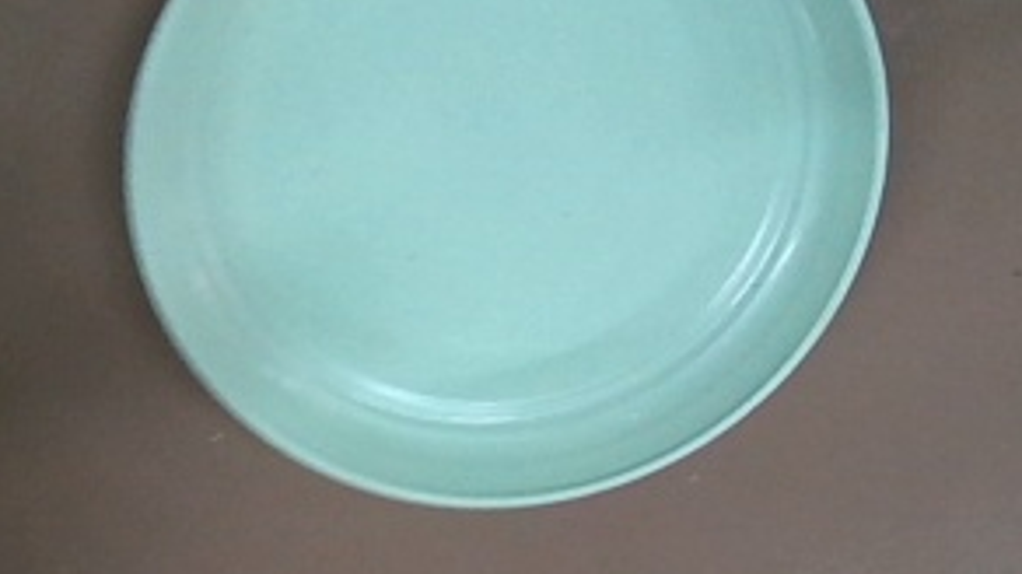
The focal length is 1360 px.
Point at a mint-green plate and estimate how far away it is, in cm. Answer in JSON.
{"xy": [509, 145], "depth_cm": 36.9}
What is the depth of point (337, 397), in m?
0.397
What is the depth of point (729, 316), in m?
0.395
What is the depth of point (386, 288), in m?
0.386
